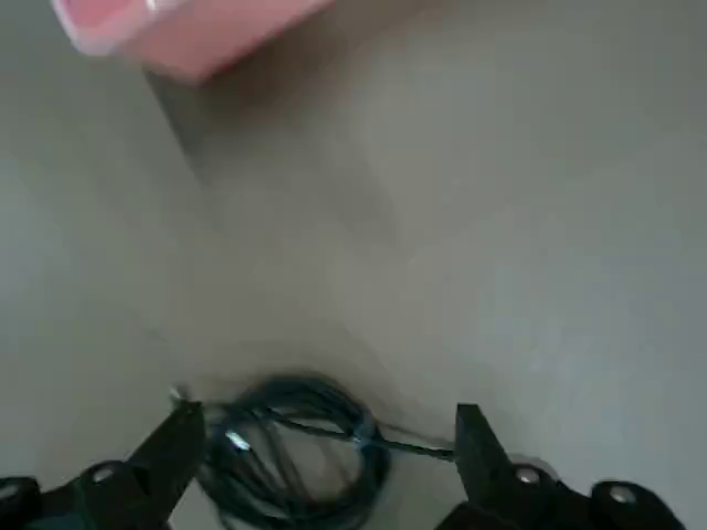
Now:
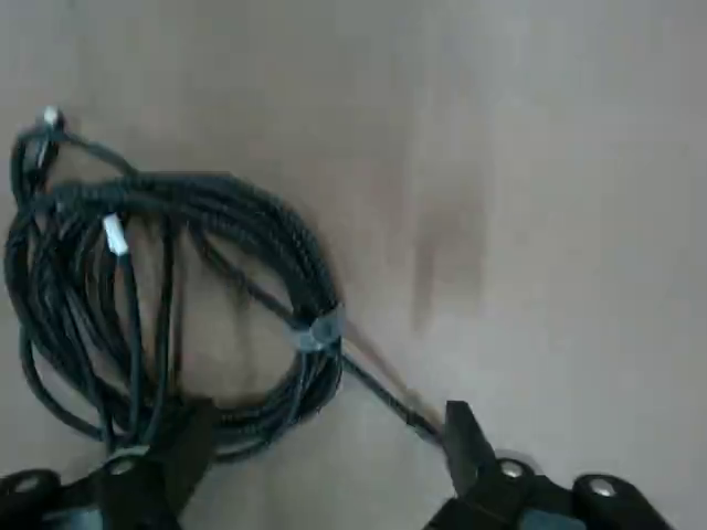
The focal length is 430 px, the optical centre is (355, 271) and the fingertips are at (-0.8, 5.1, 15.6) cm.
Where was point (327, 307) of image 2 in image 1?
[357, 419]
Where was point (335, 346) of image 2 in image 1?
[375, 438]
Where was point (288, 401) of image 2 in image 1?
[367, 480]
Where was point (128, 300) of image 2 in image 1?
[260, 468]
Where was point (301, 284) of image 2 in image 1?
[341, 417]
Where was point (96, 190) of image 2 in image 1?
[216, 420]
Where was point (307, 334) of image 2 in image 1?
[355, 439]
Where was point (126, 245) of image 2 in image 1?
[245, 442]
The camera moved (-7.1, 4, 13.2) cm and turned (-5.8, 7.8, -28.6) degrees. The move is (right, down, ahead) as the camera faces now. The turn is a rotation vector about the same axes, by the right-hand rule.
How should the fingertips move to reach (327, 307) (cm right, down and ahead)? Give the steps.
Same point in image 1: (357, 419)
Lens distortion: small
Without the rotation = (357, 419) rotated by (5.8, -7.8, 28.6) degrees = (241, 345)
Disparity in x = 241 - 327 = -86 px
Pixels from centre = 241 - 355 = -114 px
Depth = (focal length * move right - pixels from centre * move ahead) / disparity = (430 * (-7.1) - (-114) * 13.2) / (-86) = (-3053 - (-1504.8)) / (-86) = -1548.2 / (-86) = 18.0 cm
Right of the camera = (x - centre x) * depth / focal length = (327 - 355) * 18.0 / 430 = -1.2 cm
Down from the camera = (y - centre y) * depth / focal length = (307 - 271) * 18.0 / 430 = 1.5 cm
From the fingertips = (right, down, depth) - fingertips = (-1.2, 1.5, 18.0) - (-0.8, 5.1, 15.6) = (-0.4, -3.6, 2.4) cm
Would closing now pinch that exact spot? no
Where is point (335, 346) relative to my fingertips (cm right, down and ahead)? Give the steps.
Same point in image 1: (375, 438)
Lens distortion: small
Without the rotation = (375, 438) rotated by (5.8, -7.8, 28.6) degrees = (248, 369)
Disparity in x = 248 - 335 = -87 px
Pixels from centre = 248 - 355 = -107 px
Depth = (focal length * move right - pixels from centre * move ahead) / disparity = (430 * (-7.1) - (-107) * 13.2) / (-87) = (-3053 - (-1412.4)) / (-87) = -1640.6 / (-87) = 18.9 cm
Right of the camera = (x - centre x) * depth / focal length = (335 - 355) * 18.9 / 430 = -0.9 cm
Down from the camera = (y - centre y) * depth / focal length = (346 - 271) * 18.9 / 430 = 3.3 cm
From the fingertips = (right, down, depth) - fingertips = (-0.9, 3.3, 18.9) - (-0.8, 5.1, 15.6) = (-0.1, -1.8, 3.3) cm
Would closing now pinch that exact spot? no
